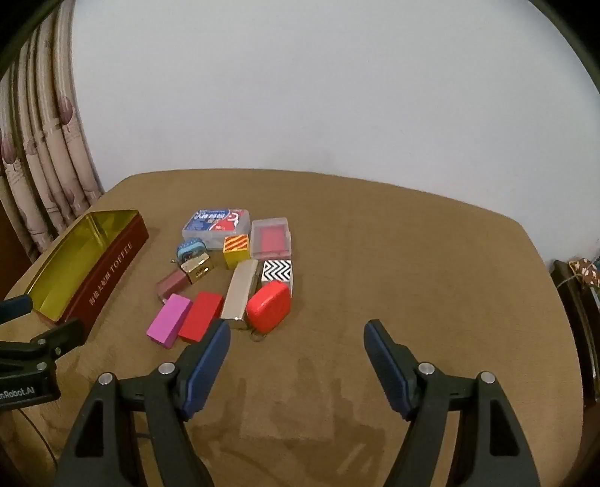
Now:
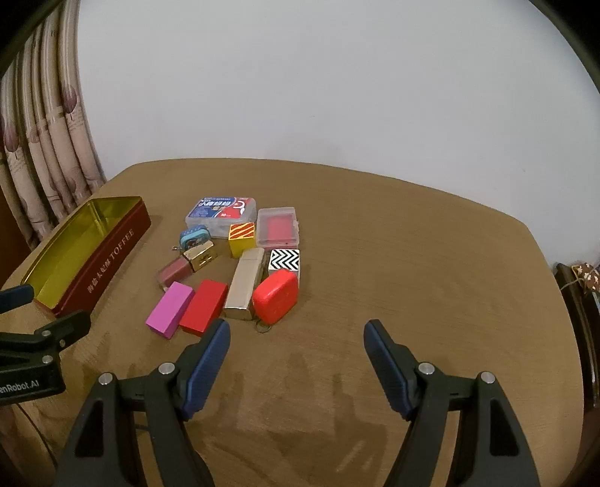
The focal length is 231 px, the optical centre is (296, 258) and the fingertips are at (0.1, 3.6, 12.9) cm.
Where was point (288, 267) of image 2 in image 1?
[280, 278]
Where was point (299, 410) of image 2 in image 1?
[298, 414]
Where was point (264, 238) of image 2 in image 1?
[258, 249]
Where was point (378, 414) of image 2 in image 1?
[376, 418]
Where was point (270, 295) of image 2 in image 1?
[263, 305]
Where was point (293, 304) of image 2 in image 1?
[286, 313]
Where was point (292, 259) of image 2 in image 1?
[284, 270]
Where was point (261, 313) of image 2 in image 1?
[255, 323]
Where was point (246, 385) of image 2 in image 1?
[243, 392]
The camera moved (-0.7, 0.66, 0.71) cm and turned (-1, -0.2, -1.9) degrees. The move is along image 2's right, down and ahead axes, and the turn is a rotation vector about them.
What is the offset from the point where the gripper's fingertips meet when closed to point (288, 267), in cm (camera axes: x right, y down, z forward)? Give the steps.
Same point in image 1: (280, 278)
Lens distortion: small
Without the rotation = (280, 278) rotated by (1, 0.2, 1.9) degrees = (280, 273)
Disparity in x = 280 - 288 = -8 px, too small to triangulate
Depth ≈ 23.3 cm
Right of the camera = (x - centre x) × depth / focal length = (288 - 296) × 23.3 / 231 = -0.8 cm
Down from the camera = (y - centre y) × depth / focal length = (267 - 258) × 23.3 / 231 = 0.9 cm
From the fingertips = (right, down, depth) - fingertips = (-0.8, 0.9, 23.3) - (0.1, 3.6, 12.9) = (-0.9, -2.7, 10.4) cm
Between the fingers? no
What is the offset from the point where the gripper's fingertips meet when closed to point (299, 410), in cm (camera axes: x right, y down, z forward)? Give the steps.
Same point in image 1: (298, 414)
Lens distortion: too large to triangulate
Depth ≈ 15.9 cm
Right of the camera ≈ 0.2 cm
Down from the camera ≈ 12.4 cm
From the fingertips = (right, down, depth) - fingertips = (0.2, 12.4, 15.9) - (0.1, 3.6, 12.9) = (0.1, 8.8, 3.0) cm
Between the fingers? no
